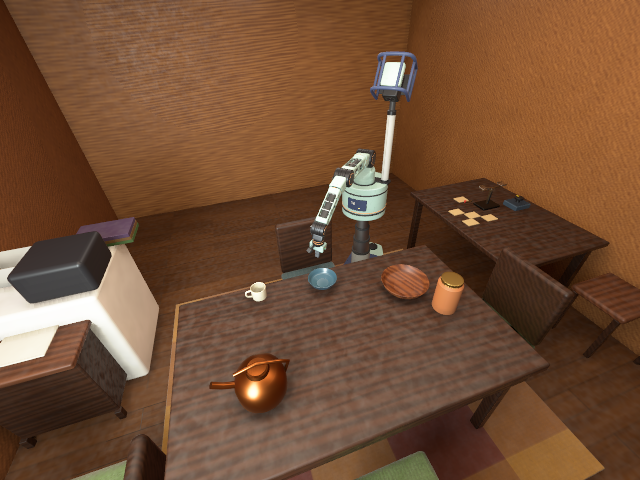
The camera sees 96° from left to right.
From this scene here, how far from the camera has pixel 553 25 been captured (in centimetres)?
224.1

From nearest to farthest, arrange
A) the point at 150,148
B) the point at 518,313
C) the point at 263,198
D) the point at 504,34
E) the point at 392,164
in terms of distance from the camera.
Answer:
1. the point at 518,313
2. the point at 504,34
3. the point at 150,148
4. the point at 263,198
5. the point at 392,164

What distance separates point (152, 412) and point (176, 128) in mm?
3111

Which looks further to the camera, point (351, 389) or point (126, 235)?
point (126, 235)

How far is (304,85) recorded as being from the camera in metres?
3.79

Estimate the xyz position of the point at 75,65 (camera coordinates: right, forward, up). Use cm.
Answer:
(-253.6, 300.0, 181.0)

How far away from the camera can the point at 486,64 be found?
2854 millimetres

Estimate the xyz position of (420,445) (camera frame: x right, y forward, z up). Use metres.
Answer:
(0.604, 1.740, -1.236)

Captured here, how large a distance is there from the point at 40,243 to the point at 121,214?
2.48 m

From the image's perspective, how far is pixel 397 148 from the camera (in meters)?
4.67

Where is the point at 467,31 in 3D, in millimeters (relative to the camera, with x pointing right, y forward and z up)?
(1519, 2980, 2148)

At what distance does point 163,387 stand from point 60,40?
11.334 feet

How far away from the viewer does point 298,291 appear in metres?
1.78

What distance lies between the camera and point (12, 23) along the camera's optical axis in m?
2.67

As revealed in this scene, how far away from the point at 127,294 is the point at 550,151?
3.56 m

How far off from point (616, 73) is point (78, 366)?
12.525 ft

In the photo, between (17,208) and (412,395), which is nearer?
(412,395)

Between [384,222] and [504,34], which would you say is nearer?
[504,34]

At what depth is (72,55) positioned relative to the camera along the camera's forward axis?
295.2 cm

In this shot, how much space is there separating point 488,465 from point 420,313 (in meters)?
0.96

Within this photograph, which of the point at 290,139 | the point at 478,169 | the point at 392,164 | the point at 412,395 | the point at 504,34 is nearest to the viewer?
the point at 412,395

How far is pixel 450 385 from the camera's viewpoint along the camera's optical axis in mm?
1288

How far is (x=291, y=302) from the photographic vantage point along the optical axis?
5.609 feet
